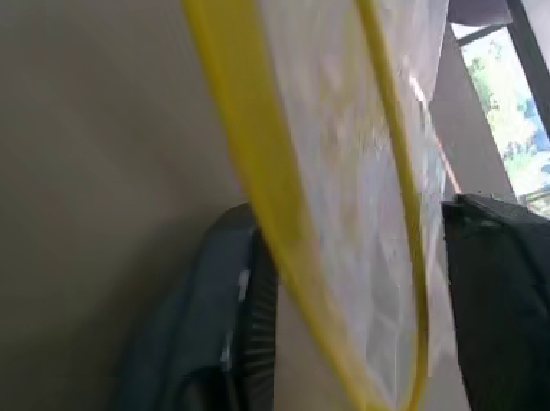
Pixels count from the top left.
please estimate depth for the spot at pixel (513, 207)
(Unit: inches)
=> Maybe 3.2 inches.
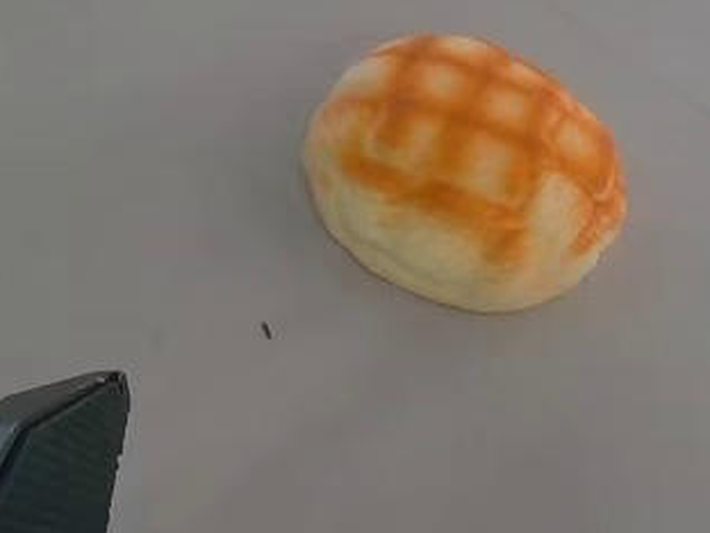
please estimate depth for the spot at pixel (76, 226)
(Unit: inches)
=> Maybe 9.5 inches.
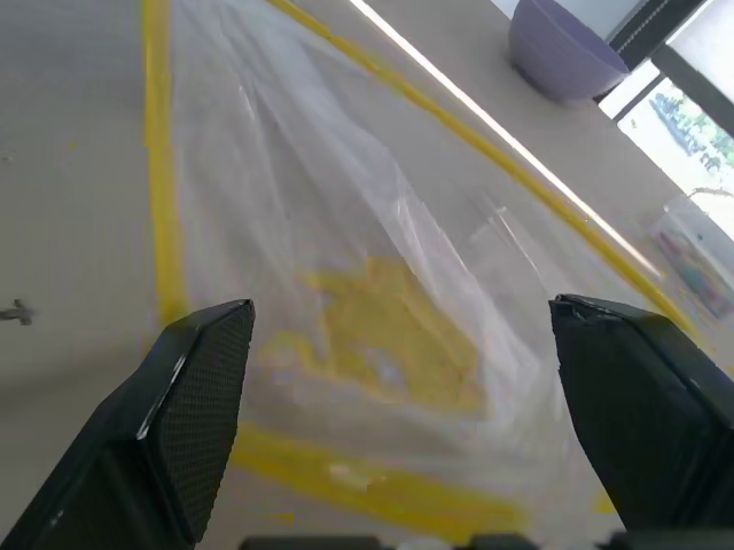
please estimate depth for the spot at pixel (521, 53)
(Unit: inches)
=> Maybe 17.7 inches.
